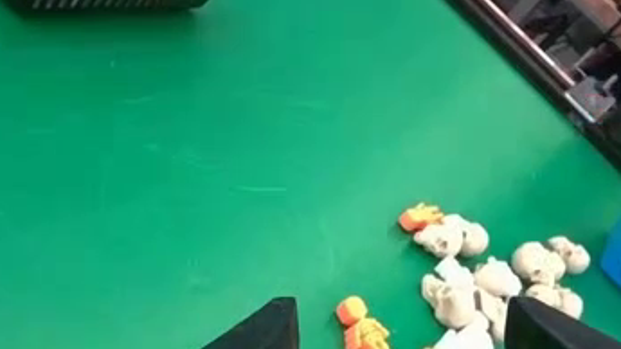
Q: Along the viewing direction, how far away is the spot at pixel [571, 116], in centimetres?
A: roughly 70 centimetres
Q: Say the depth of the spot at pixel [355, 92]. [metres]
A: roughly 0.45 metres
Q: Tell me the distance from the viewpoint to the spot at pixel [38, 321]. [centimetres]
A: roughly 18 centimetres
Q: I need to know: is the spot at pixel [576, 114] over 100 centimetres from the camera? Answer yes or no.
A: no
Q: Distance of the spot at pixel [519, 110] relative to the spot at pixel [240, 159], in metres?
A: roughly 0.46 metres
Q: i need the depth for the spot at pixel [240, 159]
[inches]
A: roughly 12 inches
